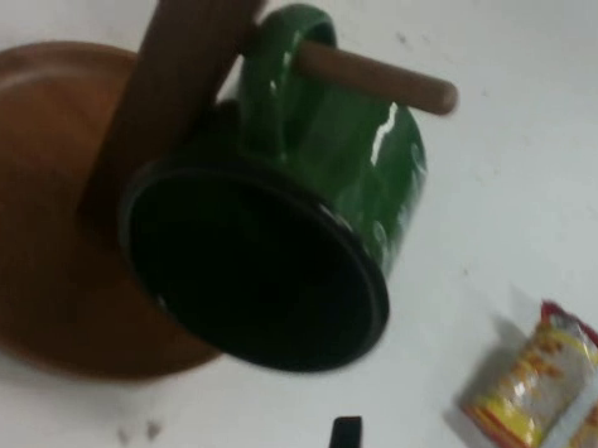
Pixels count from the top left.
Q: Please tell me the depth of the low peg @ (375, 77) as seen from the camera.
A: about 0.209 metres
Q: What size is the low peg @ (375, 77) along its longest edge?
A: about 0.047 metres
